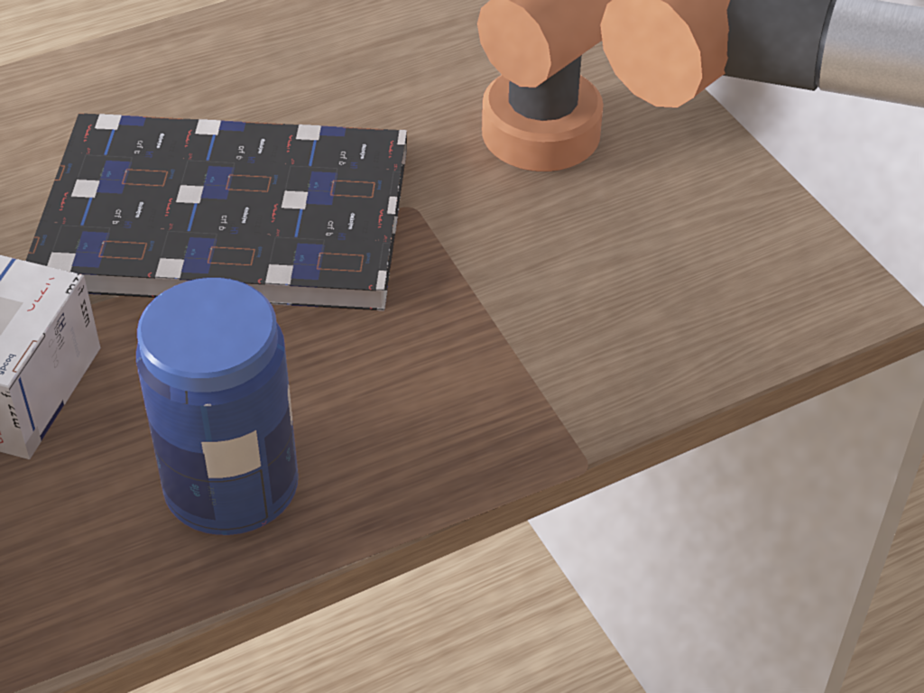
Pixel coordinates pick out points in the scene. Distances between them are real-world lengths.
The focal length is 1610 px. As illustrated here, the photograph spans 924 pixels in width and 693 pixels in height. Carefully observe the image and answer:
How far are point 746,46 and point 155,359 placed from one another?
34.4 cm

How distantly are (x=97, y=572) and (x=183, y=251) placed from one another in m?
0.245

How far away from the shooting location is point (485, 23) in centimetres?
109.7

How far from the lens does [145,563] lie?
92.2 cm

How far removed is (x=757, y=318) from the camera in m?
1.059

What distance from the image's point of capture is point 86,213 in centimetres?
109.2

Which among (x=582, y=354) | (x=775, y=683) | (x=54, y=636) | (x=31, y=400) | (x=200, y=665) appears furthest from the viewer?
(x=200, y=665)

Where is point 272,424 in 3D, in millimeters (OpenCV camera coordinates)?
(-103, 43, 882)

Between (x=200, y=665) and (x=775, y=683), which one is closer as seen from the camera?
(x=775, y=683)

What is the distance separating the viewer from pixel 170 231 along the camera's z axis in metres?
1.081

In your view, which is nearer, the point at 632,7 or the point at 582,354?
the point at 632,7

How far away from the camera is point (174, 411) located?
0.854 meters

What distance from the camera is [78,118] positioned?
3.804 ft

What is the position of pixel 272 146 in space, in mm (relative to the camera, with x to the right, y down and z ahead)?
(-134, -141, 1141)

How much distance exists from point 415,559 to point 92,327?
0.838 ft

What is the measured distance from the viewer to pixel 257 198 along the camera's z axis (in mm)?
1104

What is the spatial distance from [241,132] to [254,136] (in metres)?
0.011
